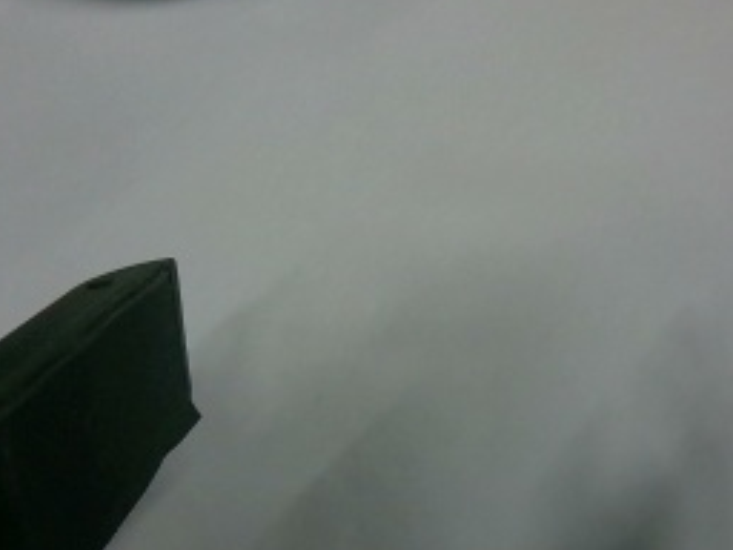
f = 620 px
depth to the point at 293,199: 158 mm
depth to the point at 602,210: 147 mm
depth to the point at 107,253: 154 mm
depth to the point at 422,350: 132 mm
